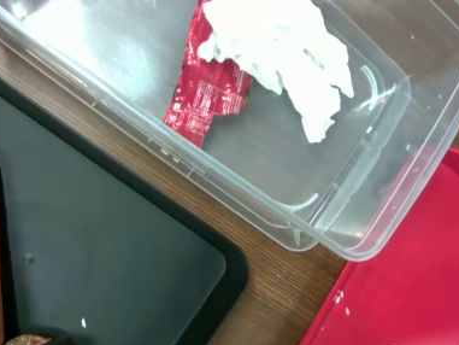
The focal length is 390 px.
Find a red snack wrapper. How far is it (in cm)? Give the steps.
Location: (213, 83)
Opposite edges: (182, 67), (249, 86)
Size in pixels = √((249 − 182)² + (86 − 67)²) = 70 px
Real size ≈ 5.1 cm
Distance = focal length × real size ÷ size in pixels = 390 × 5.1 ÷ 70 = 28.4 cm
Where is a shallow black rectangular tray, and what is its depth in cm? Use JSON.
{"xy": [117, 265], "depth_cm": 29.3}
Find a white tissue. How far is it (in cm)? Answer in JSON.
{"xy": [269, 31], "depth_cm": 27.9}
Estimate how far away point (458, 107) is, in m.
0.251
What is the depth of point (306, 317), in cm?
33.7
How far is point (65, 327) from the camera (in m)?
0.286
